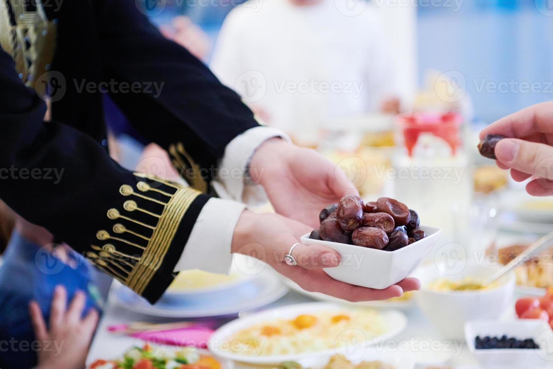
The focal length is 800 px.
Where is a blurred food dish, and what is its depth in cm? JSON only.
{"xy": [303, 332], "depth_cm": 106.4}
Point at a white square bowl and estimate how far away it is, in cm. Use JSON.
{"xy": [376, 261], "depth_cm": 83.8}
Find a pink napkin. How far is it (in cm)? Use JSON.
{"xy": [175, 336], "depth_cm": 105.9}
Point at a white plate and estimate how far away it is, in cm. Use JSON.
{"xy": [293, 312], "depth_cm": 112.1}
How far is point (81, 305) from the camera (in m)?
1.112
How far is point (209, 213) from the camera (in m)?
0.952
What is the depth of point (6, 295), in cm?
103.4
